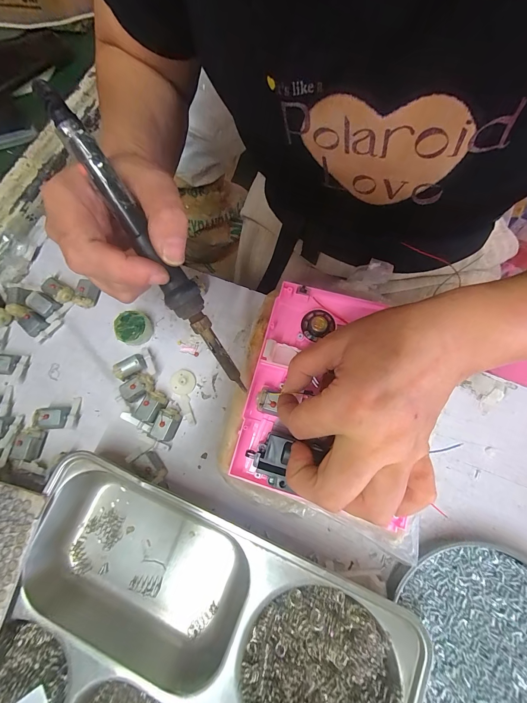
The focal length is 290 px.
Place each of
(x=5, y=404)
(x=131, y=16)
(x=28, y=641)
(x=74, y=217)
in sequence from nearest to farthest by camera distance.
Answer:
(x=74, y=217) → (x=28, y=641) → (x=131, y=16) → (x=5, y=404)

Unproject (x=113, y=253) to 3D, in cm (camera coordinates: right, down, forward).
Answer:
(-7.8, -5.1, 15.2)

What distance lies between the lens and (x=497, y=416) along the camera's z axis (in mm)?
259

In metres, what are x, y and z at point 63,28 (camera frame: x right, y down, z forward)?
(-0.290, -0.468, 0.427)

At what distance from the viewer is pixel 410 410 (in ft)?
0.513

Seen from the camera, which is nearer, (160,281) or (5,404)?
(160,281)

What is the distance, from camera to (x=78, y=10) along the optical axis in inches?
16.77

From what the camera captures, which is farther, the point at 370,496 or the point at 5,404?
the point at 5,404

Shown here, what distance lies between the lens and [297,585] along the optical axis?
0.198 metres

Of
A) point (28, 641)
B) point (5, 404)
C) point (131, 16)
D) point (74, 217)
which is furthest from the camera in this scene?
point (5, 404)

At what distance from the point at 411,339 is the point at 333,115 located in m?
0.147

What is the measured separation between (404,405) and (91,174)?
0.208 meters

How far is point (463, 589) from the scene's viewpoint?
0.708 ft

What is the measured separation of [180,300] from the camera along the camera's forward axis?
7.05 inches

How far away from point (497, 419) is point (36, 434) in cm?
41.0

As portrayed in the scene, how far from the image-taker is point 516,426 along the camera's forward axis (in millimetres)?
256

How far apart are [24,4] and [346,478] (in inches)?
28.65

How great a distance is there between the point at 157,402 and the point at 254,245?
0.268 m

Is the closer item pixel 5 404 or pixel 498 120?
pixel 498 120

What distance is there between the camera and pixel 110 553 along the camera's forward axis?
0.239 metres

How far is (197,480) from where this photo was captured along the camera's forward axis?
0.258 m

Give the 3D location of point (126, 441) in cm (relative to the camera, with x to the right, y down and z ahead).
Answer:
(-13.1, 8.6, 28.1)

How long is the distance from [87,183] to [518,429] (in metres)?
0.367
